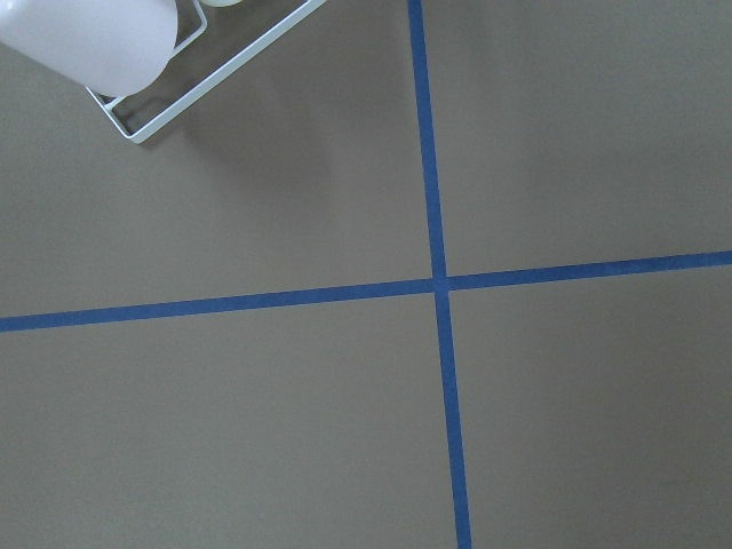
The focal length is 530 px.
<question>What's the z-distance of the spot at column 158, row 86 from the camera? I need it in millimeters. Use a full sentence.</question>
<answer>From where the picture was taken, the spot at column 158, row 86 is about 377 millimeters away.</answer>
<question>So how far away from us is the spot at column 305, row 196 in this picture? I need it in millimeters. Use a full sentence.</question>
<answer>The estimated depth of the spot at column 305, row 196 from the camera is 376 millimeters.</answer>
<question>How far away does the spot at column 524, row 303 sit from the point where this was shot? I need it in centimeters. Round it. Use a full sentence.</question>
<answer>Measured from the camera, the spot at column 524, row 303 is 37 centimeters away.</answer>
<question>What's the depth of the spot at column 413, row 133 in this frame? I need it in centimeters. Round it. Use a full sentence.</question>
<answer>From where the picture was taken, the spot at column 413, row 133 is about 38 centimeters away.</answer>
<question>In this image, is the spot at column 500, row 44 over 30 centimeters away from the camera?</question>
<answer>yep</answer>
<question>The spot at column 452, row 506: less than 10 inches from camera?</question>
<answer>nope</answer>
